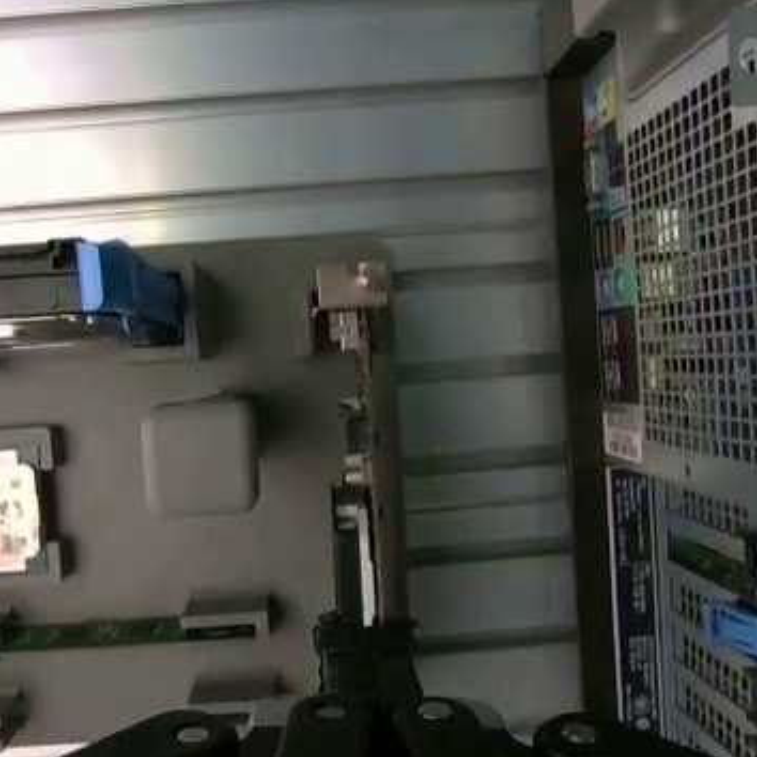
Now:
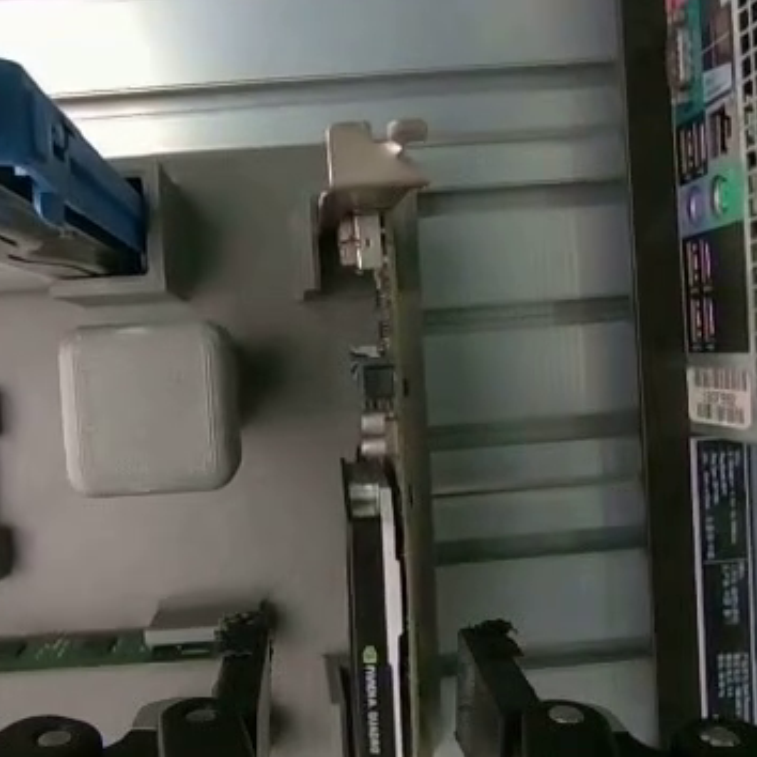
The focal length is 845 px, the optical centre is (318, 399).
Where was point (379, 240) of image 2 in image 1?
[357, 329]
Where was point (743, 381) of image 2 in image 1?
[636, 426]
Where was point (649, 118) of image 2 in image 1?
[570, 219]
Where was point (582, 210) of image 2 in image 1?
[523, 286]
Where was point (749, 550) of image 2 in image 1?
[653, 555]
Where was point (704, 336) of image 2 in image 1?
[614, 388]
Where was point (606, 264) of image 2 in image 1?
[542, 328]
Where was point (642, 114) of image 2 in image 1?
[567, 215]
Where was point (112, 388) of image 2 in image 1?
[177, 447]
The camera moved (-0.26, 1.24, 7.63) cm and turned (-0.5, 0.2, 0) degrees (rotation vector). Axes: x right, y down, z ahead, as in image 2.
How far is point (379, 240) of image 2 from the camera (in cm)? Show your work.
Match in image 1: (357, 329)
Lens distortion: small
Without the rotation = (357, 329) rotated by (0.5, -0.2, 0) degrees = (354, 322)
Disparity in y = 322 − 240 = 82 px
Pixels from centre = 322 − 399 = -77 px
Depth = (focal length × move down − pixels from centre × move ahead) ÷ disparity = (845 × 1.24 − (-77) × 7.63) ÷ 82 = (1047.8 − (-587.51)) ÷ 82 = 1635.31 ÷ 82 = 19.9 cm
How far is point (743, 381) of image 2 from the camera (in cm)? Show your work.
Match in image 1: (636, 426)
Lens distortion: small
Without the rotation = (636, 426) rotated by (0.5, -0.2, 0) degrees = (633, 419)
Disparity in x = 633 − 743 = -110 px
Pixels from centre = 633 − 318 = 315 px
Depth = (focal length × move right − pixels from centre × move ahead) ÷ disparity = (845 × (-0.26) − 315 × 7.63) ÷ (-110) = (-219.7 − 2403.45) ÷ (-110) = -2623.15 ÷ (-110) = 23.8 cm
